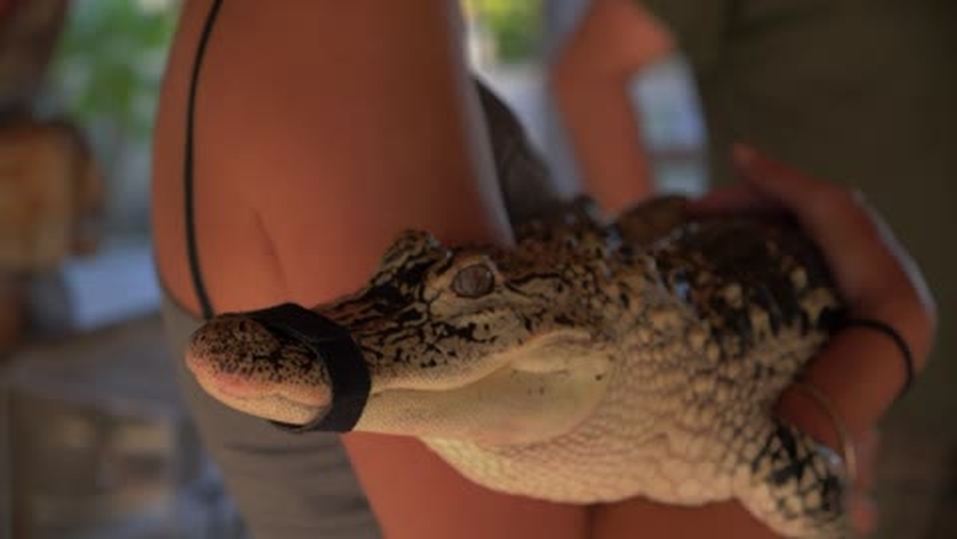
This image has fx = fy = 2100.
Tell me the distance from the viewpoint to the black tape on snout seen at column 331, row 358. Give it in centimetres. Answer: 67.0 cm.
Tell me the distance from the viewpoint to point column 349, row 394. Give it in centimetres. Answer: 67.3 cm.
Tell me the distance from the viewpoint to point column 595, row 262. Give it in centimetres. Answer: 78.3 cm.
Tell me the distance from the viewpoint to point column 276, row 268. Give it in centimetres. Answer: 79.9 cm.
